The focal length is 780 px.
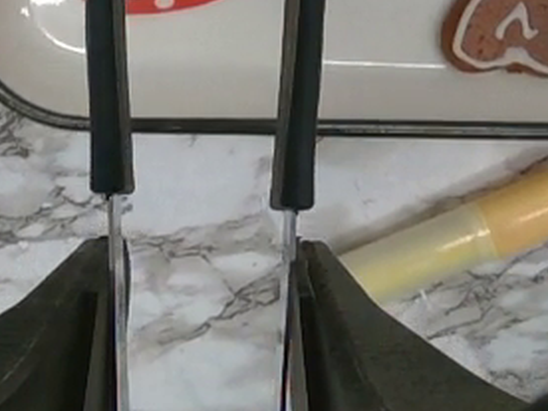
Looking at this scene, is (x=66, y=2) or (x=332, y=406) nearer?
(x=332, y=406)

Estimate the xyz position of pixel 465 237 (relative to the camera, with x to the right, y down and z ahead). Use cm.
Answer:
(6.9, 1.1, 28.7)

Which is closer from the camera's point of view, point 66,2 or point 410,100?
point 66,2

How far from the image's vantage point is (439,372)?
3.33 inches

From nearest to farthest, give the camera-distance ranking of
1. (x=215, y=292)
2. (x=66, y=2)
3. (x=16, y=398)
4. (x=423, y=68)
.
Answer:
1. (x=16, y=398)
2. (x=66, y=2)
3. (x=423, y=68)
4. (x=215, y=292)

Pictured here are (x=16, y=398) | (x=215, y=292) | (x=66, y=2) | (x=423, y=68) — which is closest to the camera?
(x=16, y=398)

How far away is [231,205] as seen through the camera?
0.953 ft

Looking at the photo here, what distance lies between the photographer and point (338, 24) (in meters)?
0.27

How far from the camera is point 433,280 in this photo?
0.974 ft

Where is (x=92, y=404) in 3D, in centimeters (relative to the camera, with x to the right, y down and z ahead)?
(-2.6, 2.8, 11.0)

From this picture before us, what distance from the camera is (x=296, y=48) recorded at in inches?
4.96

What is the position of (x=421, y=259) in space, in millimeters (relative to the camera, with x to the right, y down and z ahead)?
(54, 19, 289)

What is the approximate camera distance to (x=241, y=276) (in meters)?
0.30

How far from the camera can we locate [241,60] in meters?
0.27

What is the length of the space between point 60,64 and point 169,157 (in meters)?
0.05

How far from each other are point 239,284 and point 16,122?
0.10 metres

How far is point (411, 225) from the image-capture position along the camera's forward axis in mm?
301

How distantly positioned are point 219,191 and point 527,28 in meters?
0.12

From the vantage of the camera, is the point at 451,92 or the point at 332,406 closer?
the point at 332,406

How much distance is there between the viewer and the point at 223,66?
0.883 ft

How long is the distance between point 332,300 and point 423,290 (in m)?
0.21

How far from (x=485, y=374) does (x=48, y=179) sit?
192 millimetres

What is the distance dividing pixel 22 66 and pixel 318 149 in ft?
0.36
